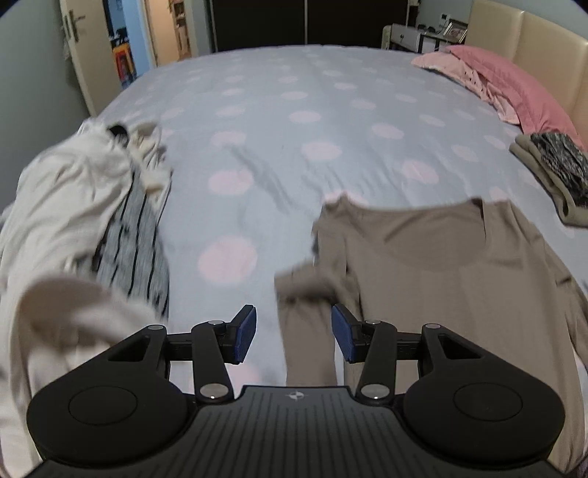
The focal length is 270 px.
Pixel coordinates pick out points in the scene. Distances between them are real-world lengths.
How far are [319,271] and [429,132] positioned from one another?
18.94 inches

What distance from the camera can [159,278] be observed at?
0.921 feet

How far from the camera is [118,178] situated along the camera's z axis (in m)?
0.313

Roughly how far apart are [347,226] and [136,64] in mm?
3685

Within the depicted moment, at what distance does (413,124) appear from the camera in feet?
1.842

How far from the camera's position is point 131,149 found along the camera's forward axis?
1.249 ft

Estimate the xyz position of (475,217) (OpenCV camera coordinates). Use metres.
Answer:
(0.281, -0.045, 0.364)

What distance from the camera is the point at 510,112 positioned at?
2.169 feet

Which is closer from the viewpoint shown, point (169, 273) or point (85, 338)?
point (85, 338)

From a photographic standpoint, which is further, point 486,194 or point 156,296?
point 486,194

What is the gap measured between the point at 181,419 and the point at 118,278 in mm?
275

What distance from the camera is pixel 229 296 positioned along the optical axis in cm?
28.7

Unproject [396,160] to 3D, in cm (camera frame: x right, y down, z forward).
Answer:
(18.0, -15.5, 45.6)

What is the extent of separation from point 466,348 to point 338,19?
8.190 ft

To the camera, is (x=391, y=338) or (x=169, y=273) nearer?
(x=391, y=338)

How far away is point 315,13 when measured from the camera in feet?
5.304

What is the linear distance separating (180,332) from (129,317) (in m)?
0.064

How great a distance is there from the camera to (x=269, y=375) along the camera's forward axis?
0.235 m

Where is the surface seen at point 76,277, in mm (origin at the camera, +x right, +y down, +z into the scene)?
(-189, 27, 178)

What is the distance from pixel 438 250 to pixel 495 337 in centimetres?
13.8

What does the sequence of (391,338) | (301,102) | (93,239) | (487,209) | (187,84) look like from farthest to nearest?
(187,84), (301,102), (487,209), (93,239), (391,338)

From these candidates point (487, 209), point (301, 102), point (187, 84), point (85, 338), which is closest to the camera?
point (85, 338)

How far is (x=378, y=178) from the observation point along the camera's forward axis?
41.7 cm
